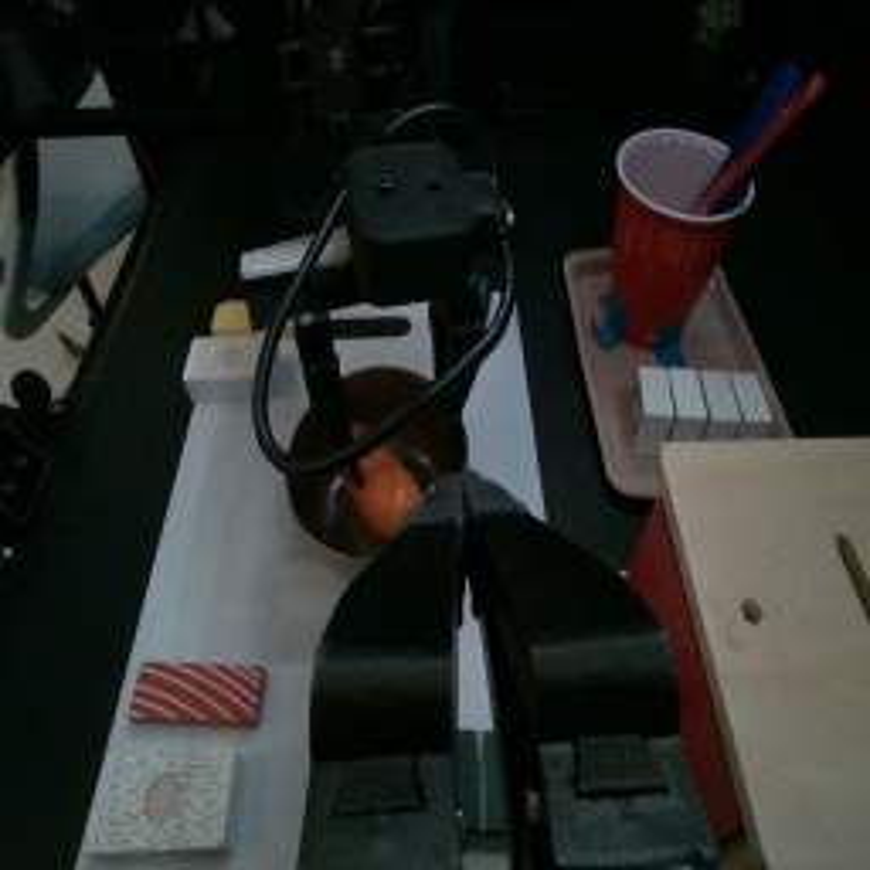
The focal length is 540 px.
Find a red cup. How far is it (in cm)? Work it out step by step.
Pixel: (667, 256)
Edges: (613, 237), (725, 242)
Size in the image = sqrt((725 - 613)**2 + (242 - 237)**2) = 112 px
Physical size ~ 7.9 cm
Depth = focal length * physical size / size in the image = 540 * 7.9 / 112 = 38.1 cm
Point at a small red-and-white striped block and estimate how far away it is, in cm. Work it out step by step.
Pixel: (168, 694)
Edges: (134, 694), (263, 694)
Size in the image = 263 - 134 = 129 px
Physical size ~ 7.4 cm
Depth = focal length * physical size / size in the image = 540 * 7.4 / 129 = 31.0 cm
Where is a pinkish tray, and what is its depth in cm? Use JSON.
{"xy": [715, 338], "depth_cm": 46.7}
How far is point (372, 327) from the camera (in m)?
0.470
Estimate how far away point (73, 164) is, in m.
0.873
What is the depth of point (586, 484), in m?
0.394
